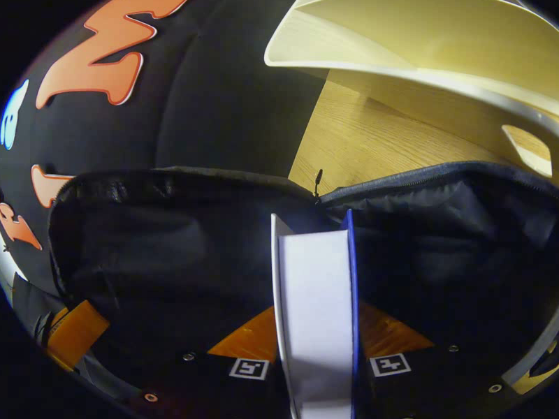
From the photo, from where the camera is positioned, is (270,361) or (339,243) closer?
(270,361)

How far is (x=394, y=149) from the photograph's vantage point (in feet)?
0.827

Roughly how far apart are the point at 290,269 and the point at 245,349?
0.051 m

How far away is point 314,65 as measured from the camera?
0.117 meters

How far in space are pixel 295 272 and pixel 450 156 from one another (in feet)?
0.691

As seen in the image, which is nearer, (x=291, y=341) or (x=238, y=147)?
(x=291, y=341)

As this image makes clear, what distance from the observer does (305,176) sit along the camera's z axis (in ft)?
1.544

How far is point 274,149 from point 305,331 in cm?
46.1

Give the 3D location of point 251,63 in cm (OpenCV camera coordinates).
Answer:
(-7.4, -34.5, 37.4)

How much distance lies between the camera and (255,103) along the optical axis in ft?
1.400

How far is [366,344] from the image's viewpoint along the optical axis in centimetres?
7.9

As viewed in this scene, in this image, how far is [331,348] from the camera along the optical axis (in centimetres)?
8.3

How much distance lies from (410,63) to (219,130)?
37.5 centimetres

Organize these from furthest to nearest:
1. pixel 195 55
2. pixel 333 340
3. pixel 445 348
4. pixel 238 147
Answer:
pixel 238 147 → pixel 195 55 → pixel 333 340 → pixel 445 348

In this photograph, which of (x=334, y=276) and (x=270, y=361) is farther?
(x=334, y=276)

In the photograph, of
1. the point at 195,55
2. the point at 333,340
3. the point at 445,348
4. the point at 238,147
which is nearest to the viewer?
the point at 445,348

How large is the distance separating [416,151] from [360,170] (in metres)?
0.103

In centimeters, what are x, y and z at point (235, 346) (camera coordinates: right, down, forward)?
(-2.4, 7.3, 8.6)

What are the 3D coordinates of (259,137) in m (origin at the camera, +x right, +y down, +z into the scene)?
(-0.047, -0.178, 0.469)

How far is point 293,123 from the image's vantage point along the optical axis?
0.477 metres

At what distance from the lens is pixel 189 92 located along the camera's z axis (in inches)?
14.08

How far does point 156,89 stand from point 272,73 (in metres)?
0.247

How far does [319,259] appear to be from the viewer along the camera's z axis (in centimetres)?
10.0
